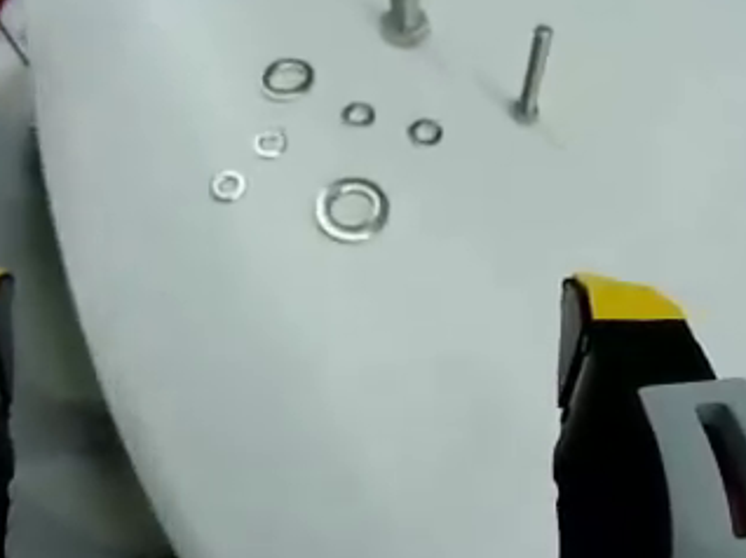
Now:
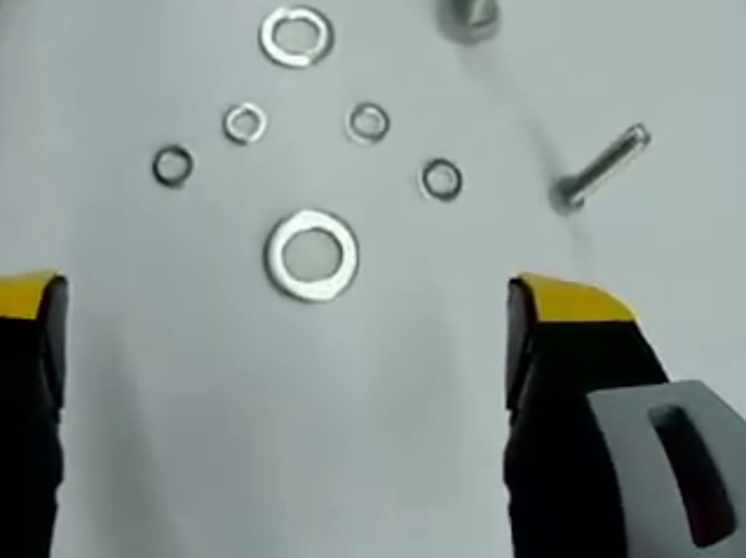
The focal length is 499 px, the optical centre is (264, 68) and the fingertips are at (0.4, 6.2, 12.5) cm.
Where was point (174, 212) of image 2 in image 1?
[238, 215]
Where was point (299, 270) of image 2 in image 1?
[345, 221]
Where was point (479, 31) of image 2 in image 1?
[417, 33]
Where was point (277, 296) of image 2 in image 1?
[336, 245]
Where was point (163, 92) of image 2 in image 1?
[197, 145]
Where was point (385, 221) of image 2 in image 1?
[395, 171]
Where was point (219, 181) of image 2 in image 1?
[264, 186]
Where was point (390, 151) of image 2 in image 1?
[380, 127]
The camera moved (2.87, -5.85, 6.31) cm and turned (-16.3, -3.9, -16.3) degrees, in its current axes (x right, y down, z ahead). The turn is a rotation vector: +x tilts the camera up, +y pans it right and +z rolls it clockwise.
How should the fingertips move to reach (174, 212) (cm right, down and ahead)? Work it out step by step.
Same point in image 1: (238, 215)
Lens distortion: small
Corrected for the turn = (238, 215) rotated by (16.3, 3.9, 16.3) degrees = (253, 63)
Shift in y = 63 - 212 = -149 px
Pixels from centre = 63 - 68 = -5 px
Depth = (focal length * move down - pixels from centre * move ahead) / shift = (499 * (-5.85) - (-5) * 6.31) / (-149) = (-2919.15 - (-31.55)) / (-149) = -2887.6 / (-149) = 19.4 cm
Right of the camera ~ -3.6 cm
Down from the camera ~ 5.8 cm
Offset = (right, down, depth) - fingertips = (-3.6, 5.8, 19.4) - (0.4, 6.2, 12.5) = (-4.0, -0.4, 6.9) cm
Between the fingers? no
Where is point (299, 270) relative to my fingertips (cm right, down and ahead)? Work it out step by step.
Same point in image 1: (345, 221)
Lens distortion: small
Corrected for the turn = (345, 221) rotated by (16.3, 3.9, 16.3) degrees = (350, 97)
Shift in y = 97 - 270 = -173 px
Pixels from centre = 97 - 68 = 29 px
Depth = (focal length * move down - pixels from centre * move ahead) / shift = (499 * (-5.85) - 29 * 6.31) / (-173) = (-2919.15 - 182.99) / (-173) = -3102.14 / (-173) = 17.9 cm
Right of the camera ~ 1.3 cm
Down from the camera ~ 7.7 cm
Offset = (right, down, depth) - fingertips = (1.3, 7.7, 17.9) - (0.4, 6.2, 12.5) = (0.9, 1.5, 5.4) cm
Between the fingers? no
